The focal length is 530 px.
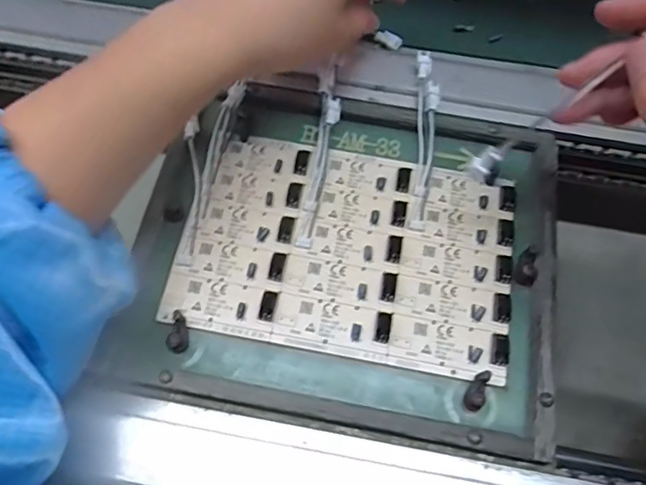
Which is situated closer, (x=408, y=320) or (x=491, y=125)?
(x=408, y=320)

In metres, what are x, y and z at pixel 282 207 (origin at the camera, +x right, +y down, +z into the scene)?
(-0.025, -0.021, 0.322)

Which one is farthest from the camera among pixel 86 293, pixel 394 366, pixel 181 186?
pixel 181 186

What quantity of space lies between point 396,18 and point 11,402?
0.332 meters

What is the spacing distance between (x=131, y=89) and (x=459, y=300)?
0.667ft

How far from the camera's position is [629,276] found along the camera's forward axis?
39.9 centimetres

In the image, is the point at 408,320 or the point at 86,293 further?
the point at 408,320

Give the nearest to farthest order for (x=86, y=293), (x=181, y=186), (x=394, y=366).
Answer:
1. (x=86, y=293)
2. (x=394, y=366)
3. (x=181, y=186)

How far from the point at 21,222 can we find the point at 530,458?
9.82 inches

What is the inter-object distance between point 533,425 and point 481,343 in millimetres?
48

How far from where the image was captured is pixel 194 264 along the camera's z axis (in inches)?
12.12

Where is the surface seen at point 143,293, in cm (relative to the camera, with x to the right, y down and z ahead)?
(-10.1, 2.8, 29.6)

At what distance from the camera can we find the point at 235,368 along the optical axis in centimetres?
28.5

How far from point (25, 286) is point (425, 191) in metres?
0.224

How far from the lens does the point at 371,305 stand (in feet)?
0.983

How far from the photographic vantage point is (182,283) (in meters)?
0.302

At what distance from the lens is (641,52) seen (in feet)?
0.705

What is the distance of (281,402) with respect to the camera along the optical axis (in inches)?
10.67

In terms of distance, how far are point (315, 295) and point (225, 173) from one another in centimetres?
9.8

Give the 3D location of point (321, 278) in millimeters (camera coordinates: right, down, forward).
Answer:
(-1, 21, 307)

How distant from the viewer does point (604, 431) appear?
0.378 meters

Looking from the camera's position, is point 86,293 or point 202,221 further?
point 202,221

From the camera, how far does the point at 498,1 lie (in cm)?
39.3
